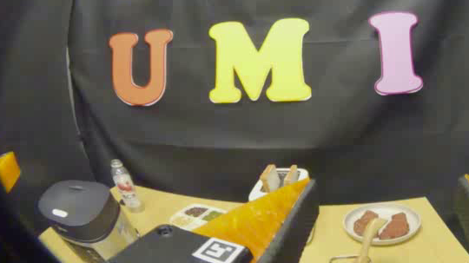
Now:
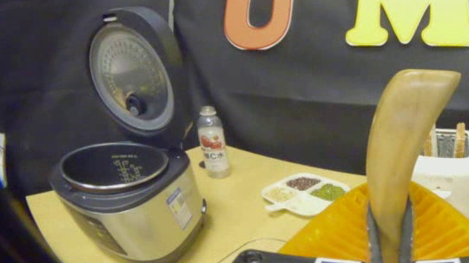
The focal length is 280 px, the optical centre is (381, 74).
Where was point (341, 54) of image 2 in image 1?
[208, 108]
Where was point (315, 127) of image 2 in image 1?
[195, 167]
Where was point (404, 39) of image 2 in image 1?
[253, 97]
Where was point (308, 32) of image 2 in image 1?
[181, 90]
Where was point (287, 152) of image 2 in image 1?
[179, 186]
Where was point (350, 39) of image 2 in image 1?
[213, 97]
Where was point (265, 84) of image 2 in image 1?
[153, 134]
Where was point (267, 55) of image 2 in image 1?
[151, 109]
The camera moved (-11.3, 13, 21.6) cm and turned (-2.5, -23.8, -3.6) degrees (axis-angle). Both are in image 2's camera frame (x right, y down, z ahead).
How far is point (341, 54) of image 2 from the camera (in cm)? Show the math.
In image 1: (208, 108)
Lens distortion: too large to triangulate
Depth by eye ≈ 76.7 cm
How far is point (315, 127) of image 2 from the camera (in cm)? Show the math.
In image 1: (195, 167)
Lens distortion: too large to triangulate
Depth by eye ≈ 77.7 cm
